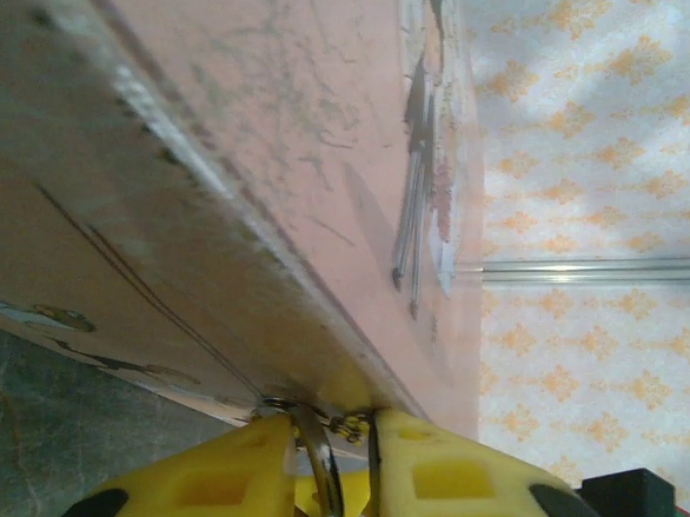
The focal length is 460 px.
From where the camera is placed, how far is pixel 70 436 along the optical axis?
11.5 cm

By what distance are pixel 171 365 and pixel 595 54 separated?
54.4 centimetres

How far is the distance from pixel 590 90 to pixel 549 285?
0.414m

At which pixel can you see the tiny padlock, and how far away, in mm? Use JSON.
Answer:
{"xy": [317, 449], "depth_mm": 88}

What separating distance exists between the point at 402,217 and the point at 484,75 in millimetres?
498

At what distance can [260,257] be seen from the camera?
52 mm

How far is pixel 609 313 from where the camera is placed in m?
0.793

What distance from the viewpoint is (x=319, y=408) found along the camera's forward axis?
0.099 metres

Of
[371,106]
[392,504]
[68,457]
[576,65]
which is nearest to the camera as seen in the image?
[392,504]

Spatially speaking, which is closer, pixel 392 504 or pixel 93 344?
pixel 392 504

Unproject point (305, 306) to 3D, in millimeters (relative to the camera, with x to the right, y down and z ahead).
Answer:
(-5, 6, 61)

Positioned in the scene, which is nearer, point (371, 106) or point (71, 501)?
point (371, 106)

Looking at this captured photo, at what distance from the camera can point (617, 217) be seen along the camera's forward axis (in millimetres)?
712

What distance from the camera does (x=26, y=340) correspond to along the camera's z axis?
0.345 ft

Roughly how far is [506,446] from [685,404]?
266mm

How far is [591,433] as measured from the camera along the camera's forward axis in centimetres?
71.4

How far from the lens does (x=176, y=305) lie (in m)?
0.068

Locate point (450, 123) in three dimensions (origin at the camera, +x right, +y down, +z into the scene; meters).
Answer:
(0.035, -0.045, 0.154)
